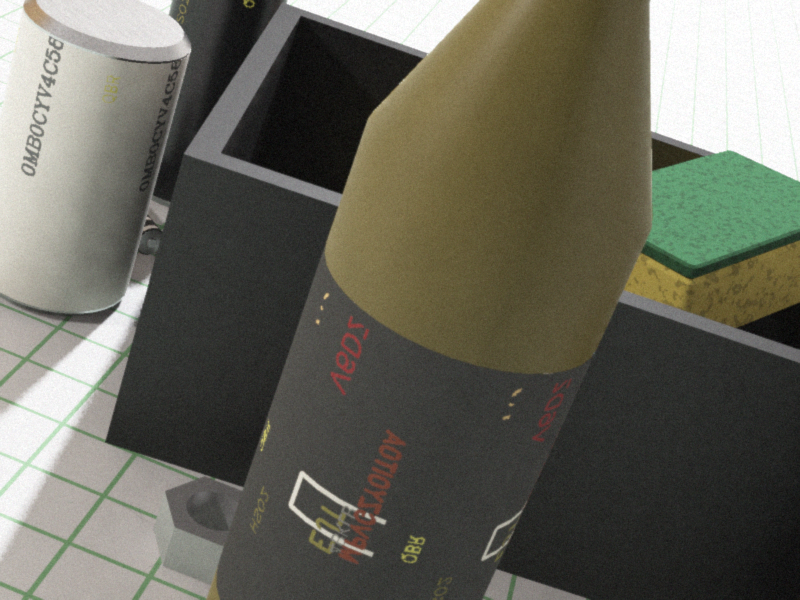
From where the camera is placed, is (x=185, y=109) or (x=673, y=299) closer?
(x=673, y=299)

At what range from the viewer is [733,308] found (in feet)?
1.777

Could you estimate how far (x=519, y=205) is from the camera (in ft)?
1.023

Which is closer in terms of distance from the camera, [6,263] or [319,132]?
[6,263]

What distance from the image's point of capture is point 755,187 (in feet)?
1.906

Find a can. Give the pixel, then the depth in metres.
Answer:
(83, 148), 0.529 metres

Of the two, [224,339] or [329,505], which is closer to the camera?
[329,505]

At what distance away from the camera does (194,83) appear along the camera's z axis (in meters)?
0.653

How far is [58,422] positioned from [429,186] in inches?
9.63

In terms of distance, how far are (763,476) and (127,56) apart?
0.279 metres

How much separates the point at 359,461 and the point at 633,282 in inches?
8.66

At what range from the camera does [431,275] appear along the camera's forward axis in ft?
1.054

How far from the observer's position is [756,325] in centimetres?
67.2

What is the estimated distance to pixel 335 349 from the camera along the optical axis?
0.343 metres

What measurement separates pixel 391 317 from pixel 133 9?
0.274 metres

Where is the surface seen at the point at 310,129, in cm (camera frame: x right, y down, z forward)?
(-4.2, -8.0, 64.7)

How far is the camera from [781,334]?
673 millimetres

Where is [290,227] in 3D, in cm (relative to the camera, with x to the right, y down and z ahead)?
(-3.7, -2.4, 46.2)
